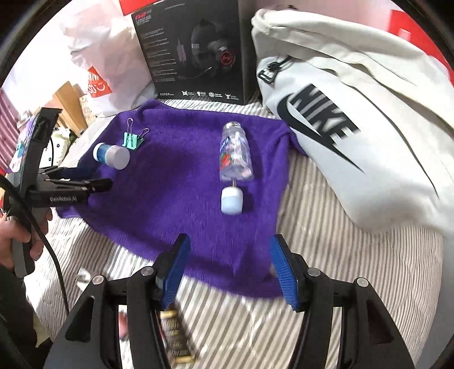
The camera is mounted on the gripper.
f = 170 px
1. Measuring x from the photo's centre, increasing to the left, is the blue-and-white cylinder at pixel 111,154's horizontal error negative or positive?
positive
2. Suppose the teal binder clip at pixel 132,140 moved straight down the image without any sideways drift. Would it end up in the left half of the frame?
yes
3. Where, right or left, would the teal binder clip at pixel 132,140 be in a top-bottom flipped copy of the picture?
left
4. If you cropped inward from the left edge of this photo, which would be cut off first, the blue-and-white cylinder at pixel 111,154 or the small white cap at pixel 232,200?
the blue-and-white cylinder
